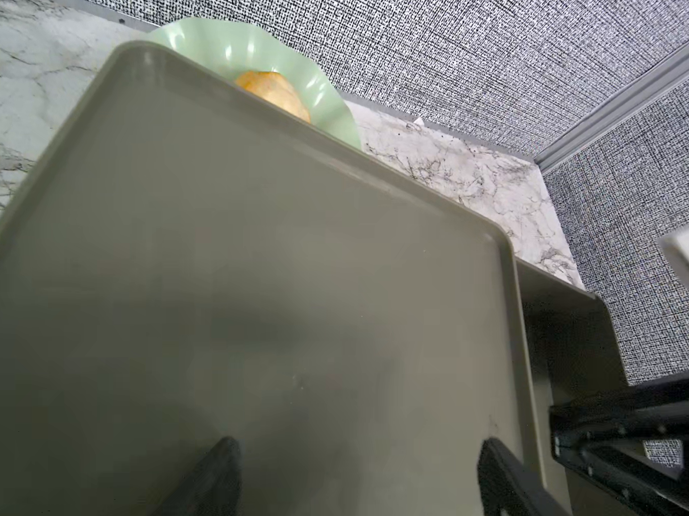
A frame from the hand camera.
Still short of the green plate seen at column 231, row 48 after the jaws advance 800 millimetres straight ahead?
Answer:
No.
Sideways distance, fingertips to the green plate? Answer in a sentence.
Answer:
The TCP must translate sideways to align with the green plate, by 125 millimetres left.
